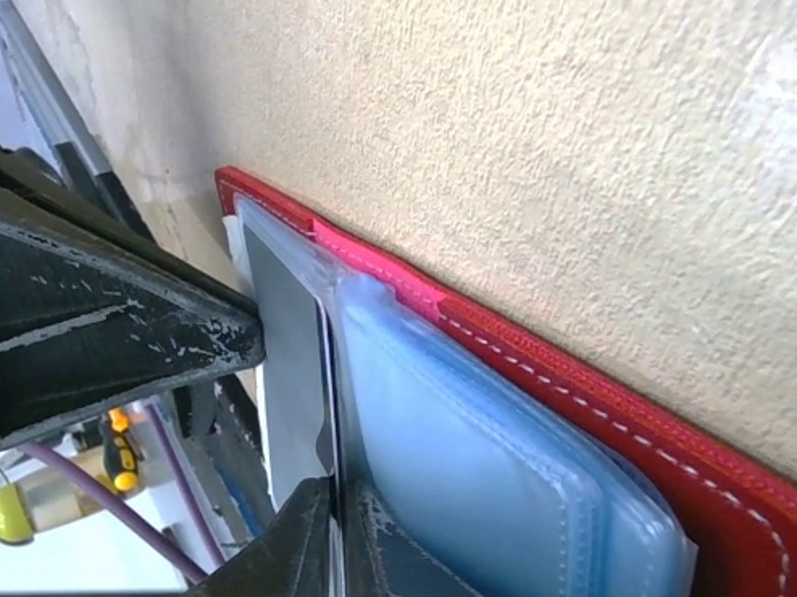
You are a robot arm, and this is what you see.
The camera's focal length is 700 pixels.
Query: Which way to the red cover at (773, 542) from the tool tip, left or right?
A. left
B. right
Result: B
